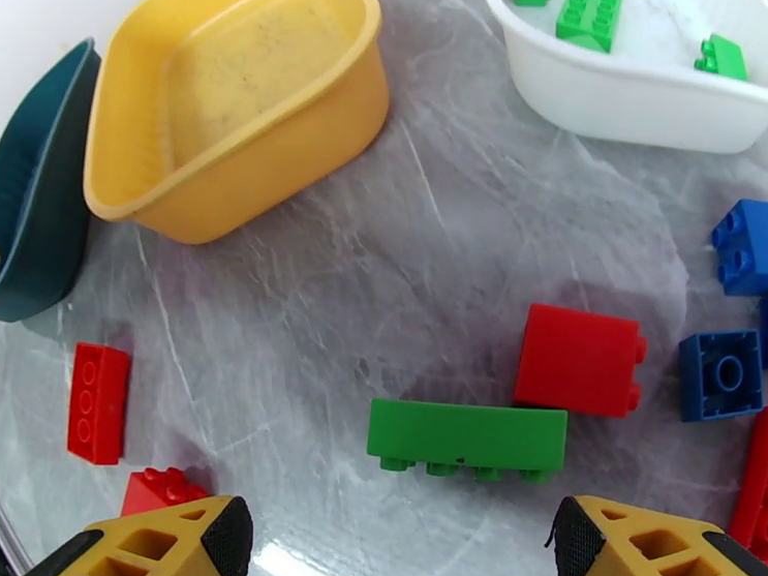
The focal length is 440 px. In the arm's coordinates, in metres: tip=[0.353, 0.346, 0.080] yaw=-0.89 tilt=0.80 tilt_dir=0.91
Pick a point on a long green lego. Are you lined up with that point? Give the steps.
Long green lego: at (492, 440)
Going straight down, the gripper lands at: (446, 487)
Gap right in the image: about 0.018 m
Gap up in the image: about 0.019 m
Image right, in the arm's axes = (cos(yaw), sin(yaw)) = (cos(-0.89), sin(-0.89)) = (0.629, -0.777)
Image up, in the arm's axes = (-sin(yaw), cos(yaw)) = (0.777, 0.629)
Move = gap right * image right + gap up * image up = 0.018 * (0.629, -0.777) + 0.019 * (0.777, 0.629) = (0.026, -0.002) m
New position = tip + move = (0.353, 0.346) + (0.026, -0.002) = (0.379, 0.344) m
Distance to move = sqrt(0.026^2 + (-0.002)^2) = 0.026 m
Lined up (within 0.02 m)? 0.026 >= 0.02, so no
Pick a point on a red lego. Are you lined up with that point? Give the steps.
Red lego: at (578, 359)
Going straight down, the gripper lands at: (446, 487)
Gap right in the image: about 0.047 m
Gap up in the image: about 0.043 m
Image right, in the arm's axes = (cos(yaw), sin(yaw)) = (cos(-0.89), sin(-0.89)) = (0.629, -0.777)
Image up, in the arm's axes = (-sin(yaw), cos(yaw)) = (0.777, 0.629)
Move = gap right * image right + gap up * image up = 0.047 * (0.629, -0.777) + 0.043 * (0.777, 0.629) = (0.063, -0.009) m
New position = tip + move = (0.353, 0.346) + (0.063, -0.009) = (0.416, 0.337) m
Distance to move = sqrt(0.063^2 + (-0.009)^2) = 0.064 m
Lined up (within 0.02 m)? 0.064 >= 0.02, so no
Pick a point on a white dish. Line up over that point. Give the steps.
White dish: at (641, 93)
Going straight down, the gripper lands at: (446, 487)
Gap right in the image: about 0.088 m
Gap up in the image: about 0.134 m
Image right, in the arm's axes = (cos(yaw), sin(yaw)) = (cos(-0.89), sin(-0.89)) = (0.629, -0.777)
Image up, in the arm's axes = (-sin(yaw), cos(yaw)) = (0.777, 0.629)
Move = gap right * image right + gap up * image up = 0.088 * (0.629, -0.777) + 0.134 * (0.777, 0.629) = (0.159, 0.016) m
New position = tip + move = (0.353, 0.346) + (0.159, 0.016) = (0.512, 0.362) m
Distance to move = sqrt(0.159^2 + 0.016^2) = 0.160 m
Lined up before the move (within 0.02 m)? 0.160 >= 0.02, so no
